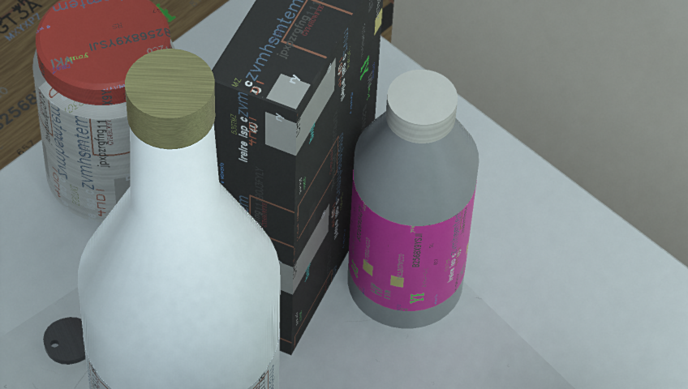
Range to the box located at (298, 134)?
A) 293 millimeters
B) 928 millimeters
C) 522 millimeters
B) 928 millimeters
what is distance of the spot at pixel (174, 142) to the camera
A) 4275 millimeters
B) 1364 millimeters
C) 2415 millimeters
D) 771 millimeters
D) 771 millimeters
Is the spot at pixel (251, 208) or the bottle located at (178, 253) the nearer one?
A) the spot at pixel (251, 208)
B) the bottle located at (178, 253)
B) the bottle located at (178, 253)
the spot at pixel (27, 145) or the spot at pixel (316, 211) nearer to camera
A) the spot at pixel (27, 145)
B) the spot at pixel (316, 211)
B) the spot at pixel (316, 211)
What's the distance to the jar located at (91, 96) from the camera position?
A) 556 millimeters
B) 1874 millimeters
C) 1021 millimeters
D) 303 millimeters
C) 1021 millimeters
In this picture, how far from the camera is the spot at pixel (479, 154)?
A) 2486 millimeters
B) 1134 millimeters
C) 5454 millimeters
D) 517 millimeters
B) 1134 millimeters
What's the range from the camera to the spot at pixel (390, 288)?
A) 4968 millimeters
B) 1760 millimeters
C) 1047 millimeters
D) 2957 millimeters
C) 1047 millimeters
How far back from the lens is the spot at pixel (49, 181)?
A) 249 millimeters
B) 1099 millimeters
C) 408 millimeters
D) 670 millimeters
B) 1099 millimeters
